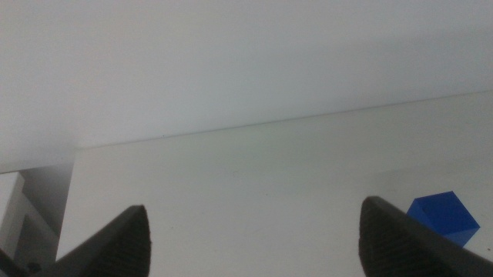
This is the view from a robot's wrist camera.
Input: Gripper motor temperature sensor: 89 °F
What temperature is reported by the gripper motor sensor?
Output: The gripper motor sensor reports a temperature of 89 °F.
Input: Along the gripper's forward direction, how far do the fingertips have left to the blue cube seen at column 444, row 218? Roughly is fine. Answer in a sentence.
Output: Looking down the gripper's axis, the fingertips are behind the blue cube seen at column 444, row 218 by 209 millimeters.
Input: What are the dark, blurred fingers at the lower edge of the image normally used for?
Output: Gripping and holding objects.
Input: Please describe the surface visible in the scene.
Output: The scene shows a plain, light grey surface, such as a tabletop, with a pale wall behind it.
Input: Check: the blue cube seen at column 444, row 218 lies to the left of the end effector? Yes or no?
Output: no
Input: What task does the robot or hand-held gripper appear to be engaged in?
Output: It appears to be approaching a small blue block, possibly in order to pick it up.
